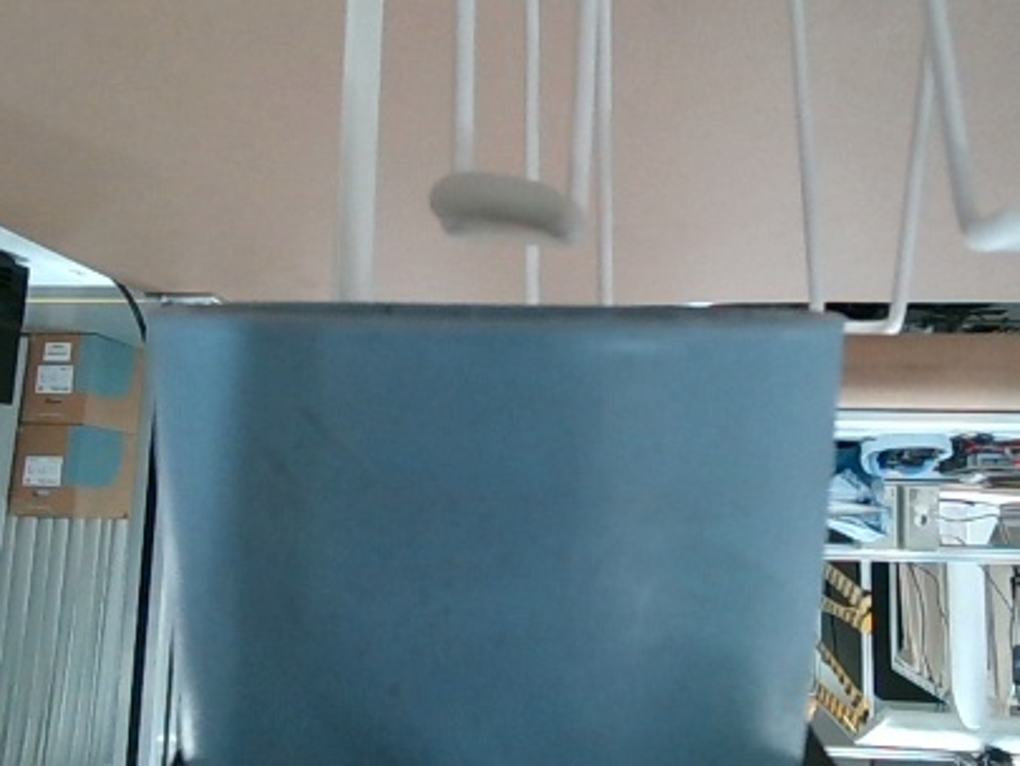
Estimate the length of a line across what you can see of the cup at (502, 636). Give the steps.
Physical size ≈ 6.4 cm
Edges: (177, 636), (817, 636)
Size in the image = 817 - 177 = 640 px
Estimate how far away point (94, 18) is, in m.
0.396
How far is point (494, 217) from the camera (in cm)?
18.1
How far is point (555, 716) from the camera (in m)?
0.088
